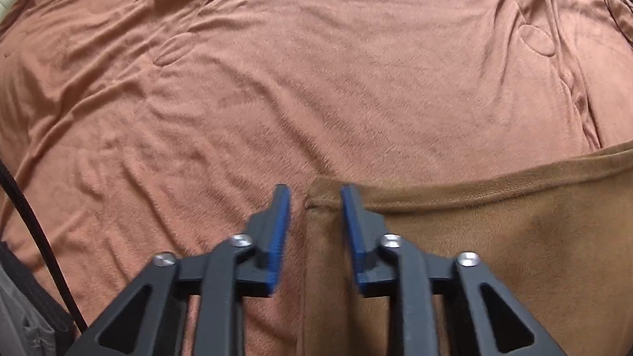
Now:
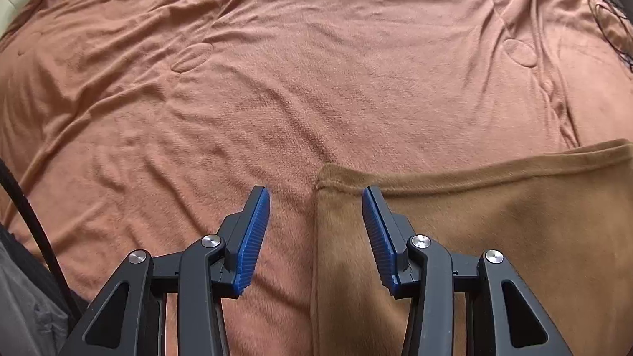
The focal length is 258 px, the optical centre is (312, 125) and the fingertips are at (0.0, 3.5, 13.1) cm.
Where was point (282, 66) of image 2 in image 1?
[272, 55]
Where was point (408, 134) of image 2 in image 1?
[418, 134]
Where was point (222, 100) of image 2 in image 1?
[203, 96]
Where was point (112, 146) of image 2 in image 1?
[92, 149]
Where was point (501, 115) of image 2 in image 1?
[521, 111]
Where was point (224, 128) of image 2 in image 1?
[204, 128]
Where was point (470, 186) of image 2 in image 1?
[490, 198]
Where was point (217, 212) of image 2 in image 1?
[196, 228]
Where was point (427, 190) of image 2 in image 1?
[440, 205]
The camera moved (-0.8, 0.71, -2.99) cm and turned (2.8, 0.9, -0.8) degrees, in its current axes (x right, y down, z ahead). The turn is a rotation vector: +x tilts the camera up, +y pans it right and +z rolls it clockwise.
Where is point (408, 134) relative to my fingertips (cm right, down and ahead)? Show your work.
Match in image 1: (418, 134)
Lens distortion: small
With the camera's turn undone = (418, 134) rotated by (-2.8, -0.9, 0.8) degrees = (413, 148)
Parallax in y = 148 - 134 = 14 px
Pixels from centre = 148 - 125 = 23 px
Depth = (focal length × move down - pixels from centre × move ahead) / parallax = (258 × 0.71 - 23 × (-2.99)) / 14 = (183.18 - (-68.77)) / 14 = 251.95 / 14 = 18.0 cm
Right of the camera ≈ 7.0 cm
Down from the camera ≈ 0.7 cm
From the fingertips = (right, down, depth) - fingertips = (7.0, 0.7, 18.0) - (0.0, 3.5, 13.1) = (7.0, -2.8, 4.9) cm
Is that point where the fingertips would close? no
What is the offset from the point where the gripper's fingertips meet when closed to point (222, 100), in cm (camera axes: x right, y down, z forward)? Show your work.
Match in image 1: (203, 96)
Lens distortion: too large to triangulate
Depth by eye ≈ 21.5 cm
Right of the camera ≈ -7.9 cm
Down from the camera ≈ -2.1 cm
From the fingertips = (right, down, depth) - fingertips = (-7.9, -2.1, 21.5) - (0.0, 3.5, 13.1) = (-7.9, -5.6, 8.4) cm
Is that point where the fingertips would close? no
